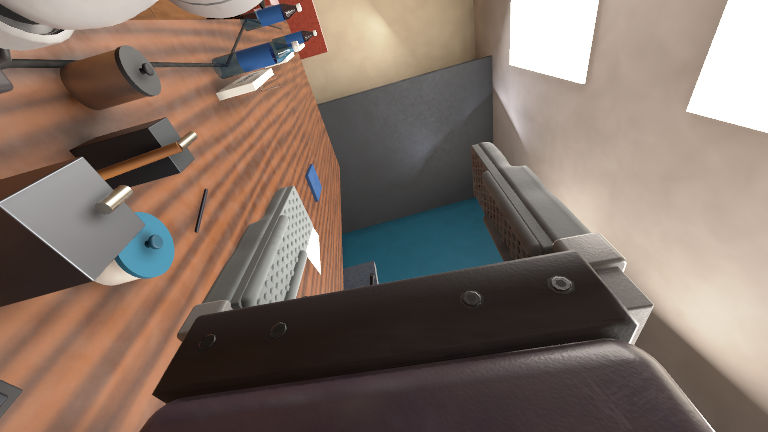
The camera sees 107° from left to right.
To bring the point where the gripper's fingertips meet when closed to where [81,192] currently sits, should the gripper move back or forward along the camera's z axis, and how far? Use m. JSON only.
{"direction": "forward", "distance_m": 0.153}

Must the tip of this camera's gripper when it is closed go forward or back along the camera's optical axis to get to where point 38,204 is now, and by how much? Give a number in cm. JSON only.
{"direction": "forward", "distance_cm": 11.2}

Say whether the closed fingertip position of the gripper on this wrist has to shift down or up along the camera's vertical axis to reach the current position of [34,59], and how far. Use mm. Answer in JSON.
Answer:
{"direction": "up", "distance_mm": 217}

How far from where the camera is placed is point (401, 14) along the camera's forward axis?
403.9 cm

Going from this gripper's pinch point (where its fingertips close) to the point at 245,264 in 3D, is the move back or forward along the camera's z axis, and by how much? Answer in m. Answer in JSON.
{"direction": "back", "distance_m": 0.050}

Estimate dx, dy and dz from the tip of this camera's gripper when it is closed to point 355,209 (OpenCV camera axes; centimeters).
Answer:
(-50.3, -10.0, 490.6)

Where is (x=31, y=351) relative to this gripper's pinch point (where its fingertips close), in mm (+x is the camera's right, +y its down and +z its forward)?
(-416, 174, 185)

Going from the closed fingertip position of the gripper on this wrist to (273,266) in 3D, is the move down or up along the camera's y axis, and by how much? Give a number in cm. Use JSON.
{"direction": "down", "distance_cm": 3.4}

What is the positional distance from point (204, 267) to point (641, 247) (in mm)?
3094

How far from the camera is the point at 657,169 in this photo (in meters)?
2.072

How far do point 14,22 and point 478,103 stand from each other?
475.5 cm

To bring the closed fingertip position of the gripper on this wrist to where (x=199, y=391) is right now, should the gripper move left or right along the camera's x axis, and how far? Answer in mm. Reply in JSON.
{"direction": "left", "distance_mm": 38}

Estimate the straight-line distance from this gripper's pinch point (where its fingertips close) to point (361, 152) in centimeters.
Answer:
445.2

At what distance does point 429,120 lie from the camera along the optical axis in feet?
14.259

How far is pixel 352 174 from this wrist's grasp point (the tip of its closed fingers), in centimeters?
459.5

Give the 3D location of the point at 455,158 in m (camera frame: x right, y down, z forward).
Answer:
(1.187, -0.955, 4.768)

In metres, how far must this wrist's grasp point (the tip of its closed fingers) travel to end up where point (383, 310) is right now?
0.097

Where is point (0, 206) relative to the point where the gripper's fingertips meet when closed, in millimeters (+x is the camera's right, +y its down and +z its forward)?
(-320, 7, 86)

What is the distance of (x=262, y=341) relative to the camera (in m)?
0.063

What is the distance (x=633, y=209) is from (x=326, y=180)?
2575mm
